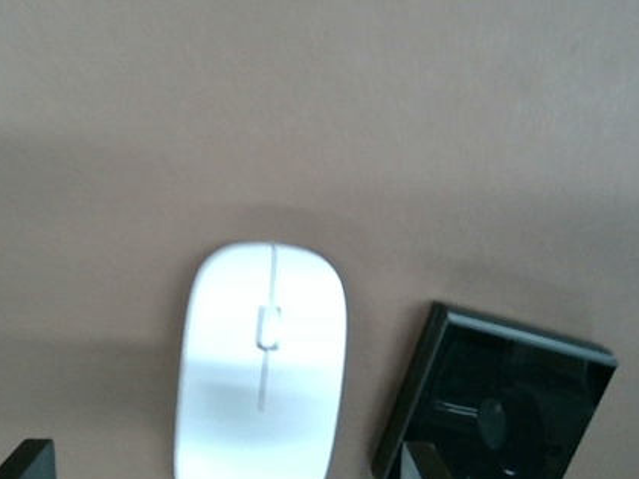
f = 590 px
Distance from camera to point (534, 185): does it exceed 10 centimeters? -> yes
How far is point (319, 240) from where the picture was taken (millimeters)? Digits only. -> 216
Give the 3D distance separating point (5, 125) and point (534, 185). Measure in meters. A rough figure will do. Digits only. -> 0.19
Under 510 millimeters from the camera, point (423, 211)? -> yes
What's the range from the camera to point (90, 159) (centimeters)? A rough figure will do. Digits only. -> 20
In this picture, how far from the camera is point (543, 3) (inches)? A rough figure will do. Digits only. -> 8
